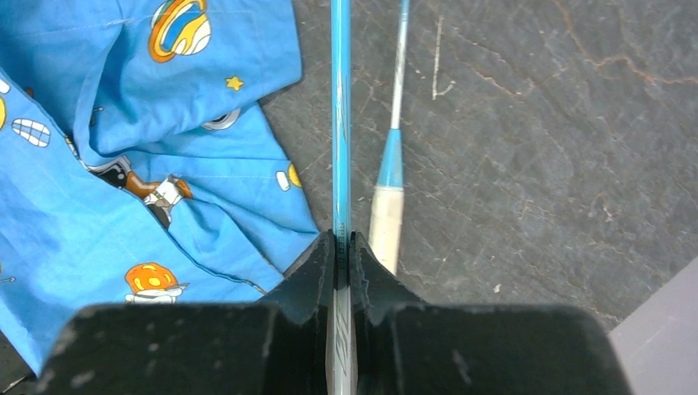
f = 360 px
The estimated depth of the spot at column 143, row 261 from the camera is 25 centimeters.
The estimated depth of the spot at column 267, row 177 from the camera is 28 centimeters.
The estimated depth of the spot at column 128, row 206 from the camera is 24 centimeters.
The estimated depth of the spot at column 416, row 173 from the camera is 32 centimeters.
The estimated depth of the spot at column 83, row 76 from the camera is 24 centimeters.
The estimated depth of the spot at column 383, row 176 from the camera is 29 centimeters.
